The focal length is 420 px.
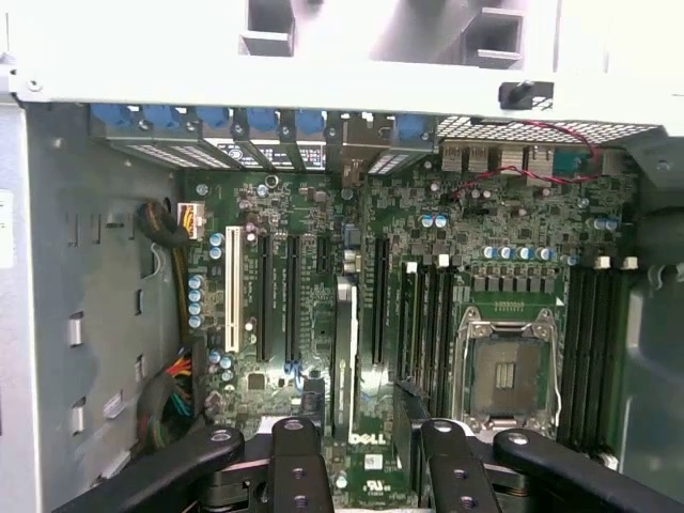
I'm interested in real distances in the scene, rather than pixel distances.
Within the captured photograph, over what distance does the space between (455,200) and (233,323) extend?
171mm

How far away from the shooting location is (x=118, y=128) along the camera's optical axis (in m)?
0.180

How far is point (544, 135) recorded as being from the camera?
0.797 feet

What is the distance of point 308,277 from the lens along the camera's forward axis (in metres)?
0.299

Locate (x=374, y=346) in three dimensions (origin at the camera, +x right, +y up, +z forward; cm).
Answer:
(2.4, -6.2, 30.4)

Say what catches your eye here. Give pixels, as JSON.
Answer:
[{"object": "gpu", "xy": [344, 354]}]

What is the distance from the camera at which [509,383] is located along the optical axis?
310 millimetres

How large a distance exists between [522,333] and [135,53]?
11.35 inches

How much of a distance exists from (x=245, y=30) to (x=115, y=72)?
0.150 metres

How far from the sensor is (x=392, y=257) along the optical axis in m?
0.300

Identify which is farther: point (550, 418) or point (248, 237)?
point (550, 418)

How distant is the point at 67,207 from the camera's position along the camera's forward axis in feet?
0.553

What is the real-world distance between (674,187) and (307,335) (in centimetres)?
24.8

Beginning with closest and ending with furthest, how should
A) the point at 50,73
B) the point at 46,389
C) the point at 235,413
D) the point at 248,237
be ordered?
the point at 50,73 → the point at 46,389 → the point at 248,237 → the point at 235,413

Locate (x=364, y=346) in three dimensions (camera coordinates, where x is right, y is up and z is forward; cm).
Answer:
(1.7, -6.2, 30.5)

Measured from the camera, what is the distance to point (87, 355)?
0.186 m

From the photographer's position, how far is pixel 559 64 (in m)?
0.312

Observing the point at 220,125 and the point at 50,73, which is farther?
the point at 220,125
